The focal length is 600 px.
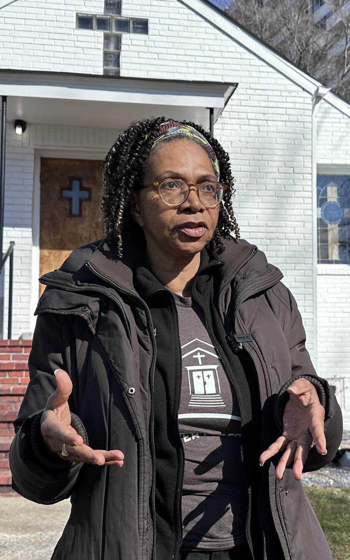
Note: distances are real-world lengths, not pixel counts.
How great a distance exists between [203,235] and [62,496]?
2.92ft

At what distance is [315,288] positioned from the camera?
8586 millimetres

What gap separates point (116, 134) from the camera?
8.28 metres

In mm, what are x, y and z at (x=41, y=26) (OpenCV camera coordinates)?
(-1856, -3524, 8352)

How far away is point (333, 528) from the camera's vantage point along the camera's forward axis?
4.54m

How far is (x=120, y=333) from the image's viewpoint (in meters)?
1.68

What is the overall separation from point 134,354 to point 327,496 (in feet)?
14.5

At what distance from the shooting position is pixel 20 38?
8312mm

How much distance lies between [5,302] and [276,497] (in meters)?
6.79

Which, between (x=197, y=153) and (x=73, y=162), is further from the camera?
(x=73, y=162)

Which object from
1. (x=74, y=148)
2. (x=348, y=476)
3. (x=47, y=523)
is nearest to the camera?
(x=47, y=523)

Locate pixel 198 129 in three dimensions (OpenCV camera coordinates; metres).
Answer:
(0.08, -0.53, 2.11)

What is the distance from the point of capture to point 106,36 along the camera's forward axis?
8.53 m

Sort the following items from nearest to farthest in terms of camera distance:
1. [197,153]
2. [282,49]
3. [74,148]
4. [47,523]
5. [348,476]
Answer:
1. [197,153]
2. [47,523]
3. [348,476]
4. [74,148]
5. [282,49]

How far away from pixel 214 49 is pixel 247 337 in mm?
7728

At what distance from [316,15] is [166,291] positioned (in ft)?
78.9

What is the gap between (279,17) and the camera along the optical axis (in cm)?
2225

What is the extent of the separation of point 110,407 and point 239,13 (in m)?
23.9

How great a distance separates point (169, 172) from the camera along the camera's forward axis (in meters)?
1.96

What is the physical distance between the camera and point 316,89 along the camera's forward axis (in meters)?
8.74

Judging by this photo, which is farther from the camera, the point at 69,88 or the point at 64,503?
the point at 69,88

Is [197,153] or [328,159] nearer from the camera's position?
[197,153]

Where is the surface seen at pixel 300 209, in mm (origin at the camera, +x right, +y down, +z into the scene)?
(1785, -1005, 8555)
